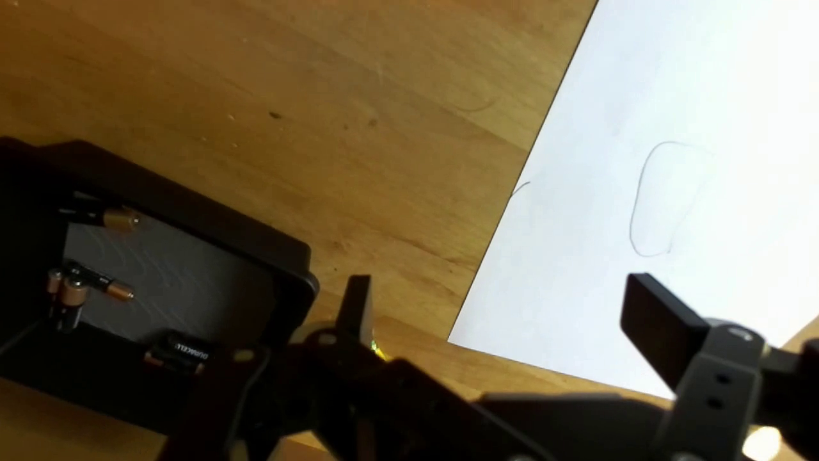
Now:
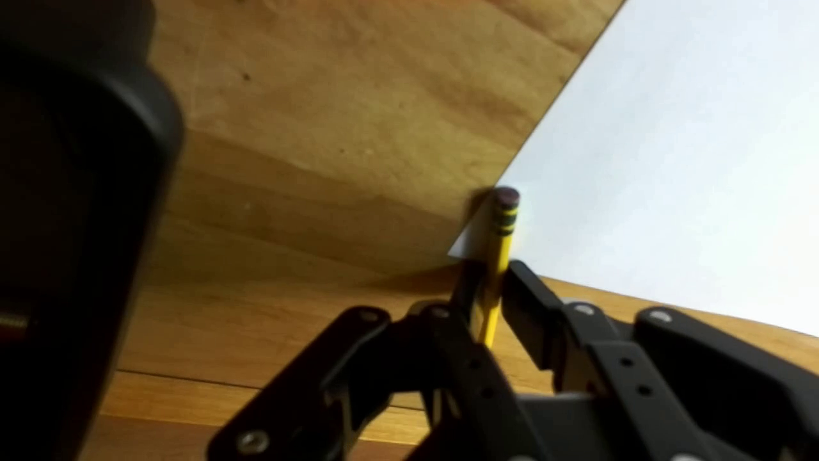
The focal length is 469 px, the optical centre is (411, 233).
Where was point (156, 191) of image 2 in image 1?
[310, 304]
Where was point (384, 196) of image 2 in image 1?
[386, 315]
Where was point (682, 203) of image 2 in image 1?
[527, 325]
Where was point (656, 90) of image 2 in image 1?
[490, 275]
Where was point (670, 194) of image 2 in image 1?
[519, 320]
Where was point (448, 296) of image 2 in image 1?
on the gripper
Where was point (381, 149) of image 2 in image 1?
[384, 295]
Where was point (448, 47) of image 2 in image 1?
[405, 260]
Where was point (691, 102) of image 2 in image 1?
[508, 280]
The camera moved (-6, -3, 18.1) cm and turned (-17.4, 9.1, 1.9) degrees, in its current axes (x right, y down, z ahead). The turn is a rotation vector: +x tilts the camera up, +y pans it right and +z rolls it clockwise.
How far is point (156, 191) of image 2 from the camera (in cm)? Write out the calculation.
In image 1: (310, 304)
Lens distortion: small
Corrected for the turn = (310, 304) rotated by (17.4, -9.1, -1.9) degrees = (228, 165)
Shift in x = 228 - 156 = 72 px
Pixels from centre = 228 - 411 = -183 px
Depth = (focal length * move right - pixels from centre * move ahead) / shift = (469 * (-6) - (-183) * 18.1) / 72 = (-2814 - (-3312.3)) / 72 = 498.3 / 72 = 6.9 cm
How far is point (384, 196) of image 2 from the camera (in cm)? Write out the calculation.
In image 1: (386, 315)
Lens distortion: small
Corrected for the turn = (386, 315) rotated by (17.4, -9.1, -1.9) degrees = (310, 173)
Shift in x = 310 - 384 = -74 px
Pixels from centre = 310 - 411 = -101 px
Depth = (focal length * move right - pixels from centre * move ahead) / shift = (469 * (-6) - (-101) * 18.1) / (-74) = (-2814 - (-1828.1)) / (-74) = -985.9 / (-74) = 13.3 cm
